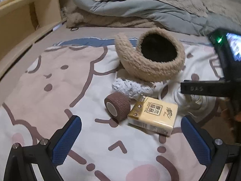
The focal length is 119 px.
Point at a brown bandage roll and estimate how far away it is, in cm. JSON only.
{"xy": [117, 109], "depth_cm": 18.4}
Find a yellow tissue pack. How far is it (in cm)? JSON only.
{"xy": [153, 116], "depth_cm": 17.5}
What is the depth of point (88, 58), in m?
0.33
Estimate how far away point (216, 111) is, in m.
0.19
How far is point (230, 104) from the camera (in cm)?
10.9
